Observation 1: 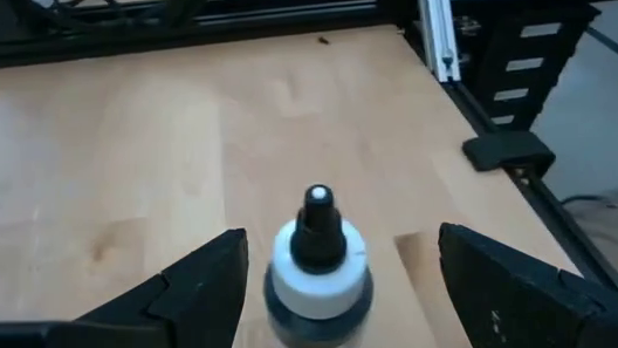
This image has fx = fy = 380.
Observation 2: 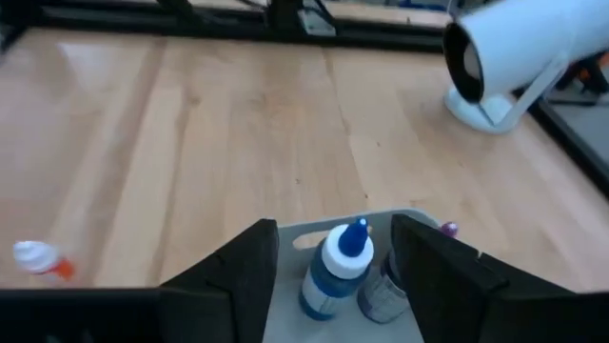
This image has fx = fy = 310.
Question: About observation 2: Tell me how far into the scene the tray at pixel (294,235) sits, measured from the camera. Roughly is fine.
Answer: About 20 cm.

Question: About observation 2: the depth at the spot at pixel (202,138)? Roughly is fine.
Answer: That's 34 cm.

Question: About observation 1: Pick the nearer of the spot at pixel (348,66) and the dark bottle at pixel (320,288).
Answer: It's the dark bottle at pixel (320,288).

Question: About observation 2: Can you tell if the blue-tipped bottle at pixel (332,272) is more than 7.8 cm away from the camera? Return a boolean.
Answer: true

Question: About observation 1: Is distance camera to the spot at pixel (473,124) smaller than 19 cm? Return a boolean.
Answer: false

